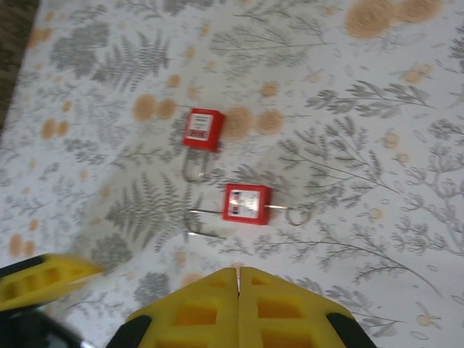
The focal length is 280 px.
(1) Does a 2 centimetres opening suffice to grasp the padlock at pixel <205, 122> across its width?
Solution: No
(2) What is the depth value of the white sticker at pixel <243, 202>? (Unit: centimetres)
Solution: 28.4 centimetres
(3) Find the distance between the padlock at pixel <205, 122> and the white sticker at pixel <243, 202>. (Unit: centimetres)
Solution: 10.3 centimetres
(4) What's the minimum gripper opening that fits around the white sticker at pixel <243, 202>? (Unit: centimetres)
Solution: 3.1 centimetres
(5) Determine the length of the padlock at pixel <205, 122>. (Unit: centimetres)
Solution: 8.7 centimetres
